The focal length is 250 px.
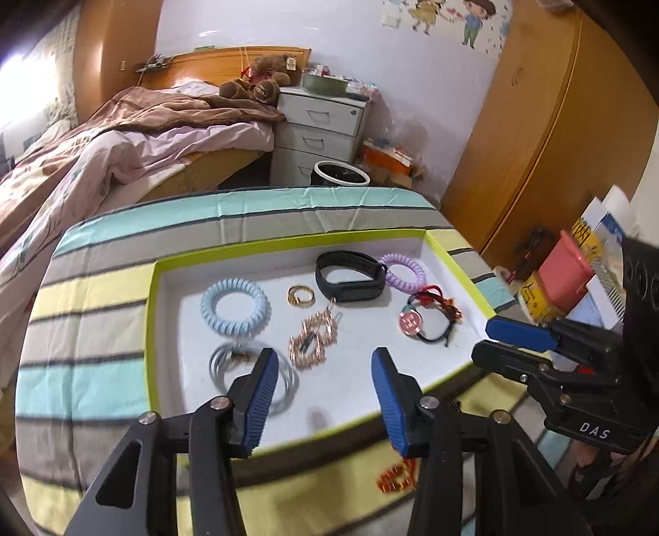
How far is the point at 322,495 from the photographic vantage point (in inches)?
4.65

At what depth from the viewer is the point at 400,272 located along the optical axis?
0.261 m

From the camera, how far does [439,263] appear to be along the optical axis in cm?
26.4

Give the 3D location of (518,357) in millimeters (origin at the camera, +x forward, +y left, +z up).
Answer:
(114, -113, -41)

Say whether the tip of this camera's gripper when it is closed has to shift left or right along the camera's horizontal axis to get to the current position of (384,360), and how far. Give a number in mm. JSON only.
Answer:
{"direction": "right", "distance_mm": 26}

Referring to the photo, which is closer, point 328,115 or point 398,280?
point 398,280

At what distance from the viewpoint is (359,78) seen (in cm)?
109.0

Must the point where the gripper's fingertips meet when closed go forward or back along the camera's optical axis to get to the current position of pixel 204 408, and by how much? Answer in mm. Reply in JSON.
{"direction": "back", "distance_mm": 59}

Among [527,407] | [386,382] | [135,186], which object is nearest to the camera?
[386,382]

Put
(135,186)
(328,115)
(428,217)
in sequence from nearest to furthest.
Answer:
(428,217), (135,186), (328,115)

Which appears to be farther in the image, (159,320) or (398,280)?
(398,280)

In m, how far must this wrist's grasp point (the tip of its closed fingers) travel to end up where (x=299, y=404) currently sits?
0.052

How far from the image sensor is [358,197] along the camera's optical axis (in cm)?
35.3

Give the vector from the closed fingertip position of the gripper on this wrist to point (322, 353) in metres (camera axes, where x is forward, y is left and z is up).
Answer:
(0.052, 0.003, -0.013)

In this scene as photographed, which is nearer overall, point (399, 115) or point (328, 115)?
point (328, 115)

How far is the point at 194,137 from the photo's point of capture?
25.19 inches

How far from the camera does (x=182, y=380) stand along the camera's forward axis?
0.146 metres

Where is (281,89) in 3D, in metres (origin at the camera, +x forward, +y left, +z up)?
(0.880, 0.209, 0.911)

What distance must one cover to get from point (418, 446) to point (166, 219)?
1.025 feet

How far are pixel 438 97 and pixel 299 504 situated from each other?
1697mm

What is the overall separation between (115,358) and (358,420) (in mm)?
183

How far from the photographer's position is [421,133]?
124.6 cm

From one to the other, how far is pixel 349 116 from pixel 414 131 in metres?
0.578

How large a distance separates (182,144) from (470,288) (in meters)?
0.849

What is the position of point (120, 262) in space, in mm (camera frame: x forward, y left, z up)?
(198, 216, 27)

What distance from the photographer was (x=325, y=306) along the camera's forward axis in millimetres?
213

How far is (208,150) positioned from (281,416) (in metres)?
0.868
